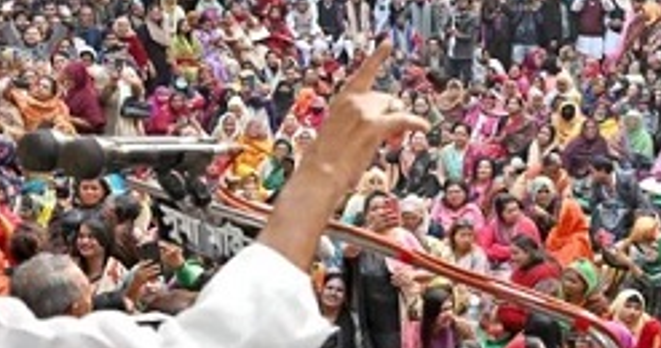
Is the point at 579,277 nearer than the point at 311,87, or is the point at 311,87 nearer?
the point at 579,277

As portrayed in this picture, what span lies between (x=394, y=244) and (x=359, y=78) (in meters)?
0.47

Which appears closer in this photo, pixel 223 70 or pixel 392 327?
pixel 392 327

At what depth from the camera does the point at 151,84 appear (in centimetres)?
1018

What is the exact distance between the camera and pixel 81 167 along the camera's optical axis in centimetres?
140

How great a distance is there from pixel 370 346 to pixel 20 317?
462 centimetres

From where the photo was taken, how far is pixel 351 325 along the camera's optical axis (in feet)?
18.0

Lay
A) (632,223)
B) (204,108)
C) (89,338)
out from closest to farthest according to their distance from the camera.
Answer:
(89,338) < (632,223) < (204,108)

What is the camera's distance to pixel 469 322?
576 centimetres

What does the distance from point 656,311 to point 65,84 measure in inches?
173

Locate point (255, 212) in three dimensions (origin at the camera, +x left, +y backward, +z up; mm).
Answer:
(100, -1659, -52)

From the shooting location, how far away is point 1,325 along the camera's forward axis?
106 centimetres

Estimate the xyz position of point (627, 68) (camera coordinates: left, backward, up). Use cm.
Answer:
(-280, -1127, 100)

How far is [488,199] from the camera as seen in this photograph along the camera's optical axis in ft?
25.0

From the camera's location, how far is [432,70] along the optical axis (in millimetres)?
11000

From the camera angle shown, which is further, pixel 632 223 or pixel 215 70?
pixel 215 70

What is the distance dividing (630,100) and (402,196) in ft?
10.1

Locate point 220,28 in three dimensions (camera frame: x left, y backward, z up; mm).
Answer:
(971, -11071, 1306)

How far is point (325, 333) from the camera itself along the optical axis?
1.09m

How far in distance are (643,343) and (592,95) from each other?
5084 mm

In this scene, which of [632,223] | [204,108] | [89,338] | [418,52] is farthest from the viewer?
[418,52]

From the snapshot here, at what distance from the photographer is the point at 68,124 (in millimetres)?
7425

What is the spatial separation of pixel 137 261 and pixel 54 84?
2989mm
